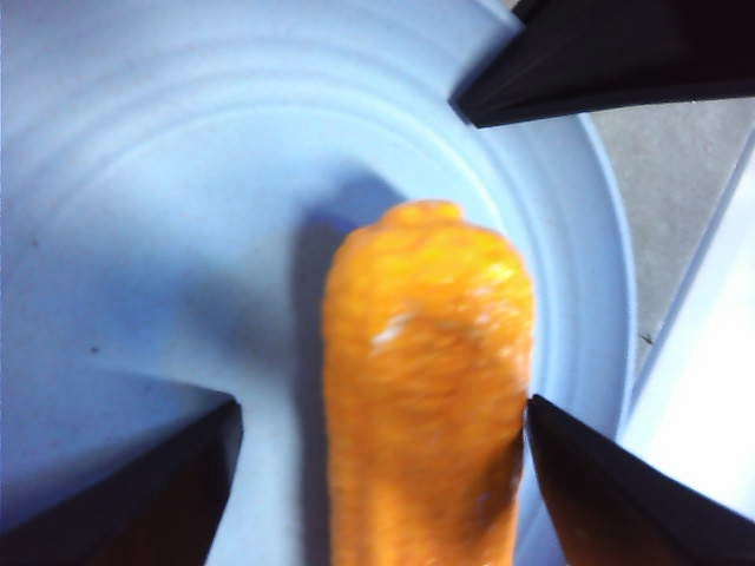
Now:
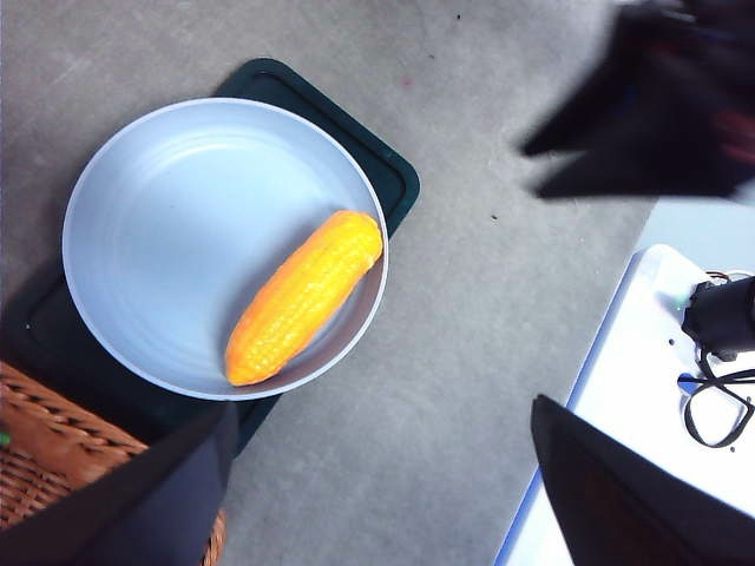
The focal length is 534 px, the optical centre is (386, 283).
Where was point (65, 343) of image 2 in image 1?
out of view
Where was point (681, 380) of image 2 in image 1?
out of view
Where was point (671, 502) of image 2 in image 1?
on the gripper
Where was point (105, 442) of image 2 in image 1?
out of view
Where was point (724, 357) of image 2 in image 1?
out of view
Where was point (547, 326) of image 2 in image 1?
[642, 220]
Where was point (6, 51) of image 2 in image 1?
out of view
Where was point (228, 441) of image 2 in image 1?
on the gripper
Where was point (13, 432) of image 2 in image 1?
out of view
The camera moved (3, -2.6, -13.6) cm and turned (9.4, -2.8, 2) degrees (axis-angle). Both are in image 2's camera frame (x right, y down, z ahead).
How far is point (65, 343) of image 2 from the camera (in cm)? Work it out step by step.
Match in image 1: out of view, so can't triangulate
Depth by eye ≈ 33.0 cm
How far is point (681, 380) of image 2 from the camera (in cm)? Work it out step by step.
Match in image 1: out of view, so can't triangulate
Depth by eye ≈ 46.4 cm
